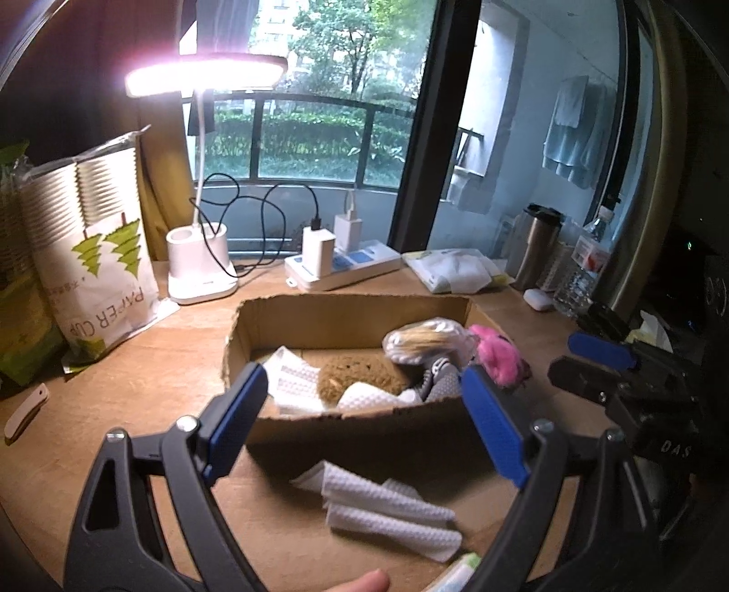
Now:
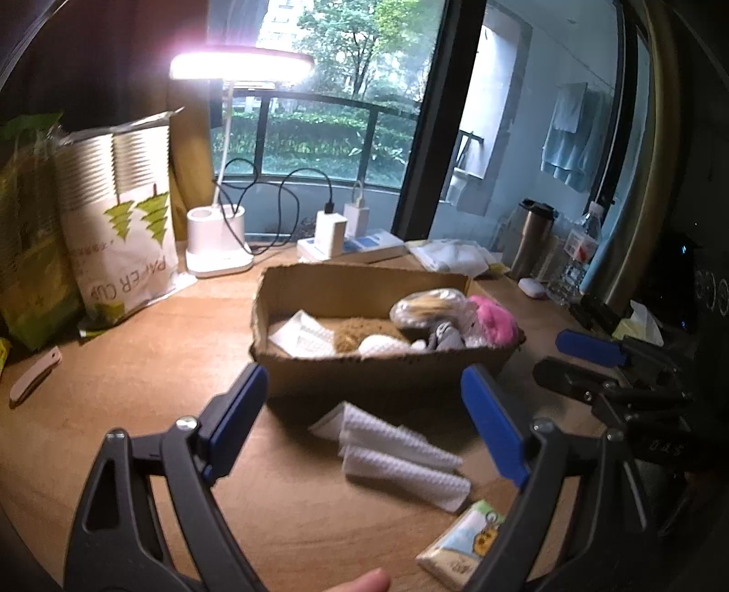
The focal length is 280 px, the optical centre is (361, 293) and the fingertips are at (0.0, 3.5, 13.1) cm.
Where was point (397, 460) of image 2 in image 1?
[383, 518]
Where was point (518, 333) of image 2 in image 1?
[522, 369]
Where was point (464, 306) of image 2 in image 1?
[463, 338]
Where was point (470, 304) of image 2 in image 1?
[470, 337]
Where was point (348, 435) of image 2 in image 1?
[329, 494]
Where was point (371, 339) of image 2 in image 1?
[355, 388]
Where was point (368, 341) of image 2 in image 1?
[353, 390]
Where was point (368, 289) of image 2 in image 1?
[358, 318]
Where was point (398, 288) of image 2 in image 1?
[392, 314]
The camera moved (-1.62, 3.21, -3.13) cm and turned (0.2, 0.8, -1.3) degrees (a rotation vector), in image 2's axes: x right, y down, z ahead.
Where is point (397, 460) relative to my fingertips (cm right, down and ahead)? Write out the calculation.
In image 1: (383, 518)
Lens distortion: too large to triangulate
Depth by eye ≈ 17.3 cm
Right of the camera ≈ 2.5 cm
Down from the camera ≈ 11.9 cm
From the fingertips = (right, down, depth) - fingertips = (2.5, 11.9, 17.3) - (0.0, 3.5, 13.1) = (2.5, 8.4, 4.2) cm
Between the fingers? no
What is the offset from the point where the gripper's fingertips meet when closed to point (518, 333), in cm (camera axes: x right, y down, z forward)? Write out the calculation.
In image 1: (522, 369)
Lens distortion: too large to triangulate
Depth by eye ≈ 24.0 cm
Right of the camera ≈ 15.2 cm
Down from the camera ≈ 3.9 cm
From the fingertips = (right, down, depth) - fingertips = (15.2, 3.9, 24.0) - (0.0, 3.5, 13.1) = (15.2, 0.4, 10.9) cm
Between the fingers? no
